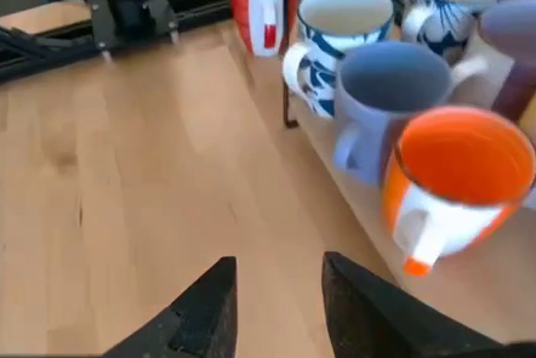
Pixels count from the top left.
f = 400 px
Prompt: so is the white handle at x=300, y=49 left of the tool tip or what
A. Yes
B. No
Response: B

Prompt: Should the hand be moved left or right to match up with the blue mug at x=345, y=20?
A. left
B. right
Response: B

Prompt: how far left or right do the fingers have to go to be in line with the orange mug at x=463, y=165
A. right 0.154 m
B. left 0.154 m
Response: A

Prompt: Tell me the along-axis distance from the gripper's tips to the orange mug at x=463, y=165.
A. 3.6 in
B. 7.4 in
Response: B

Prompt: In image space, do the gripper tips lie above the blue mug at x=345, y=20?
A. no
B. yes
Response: A

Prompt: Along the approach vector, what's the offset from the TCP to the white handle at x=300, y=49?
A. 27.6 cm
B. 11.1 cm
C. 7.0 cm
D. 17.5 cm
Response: A

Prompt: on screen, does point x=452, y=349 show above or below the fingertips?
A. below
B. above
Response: A

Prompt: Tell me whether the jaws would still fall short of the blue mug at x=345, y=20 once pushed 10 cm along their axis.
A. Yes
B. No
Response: A

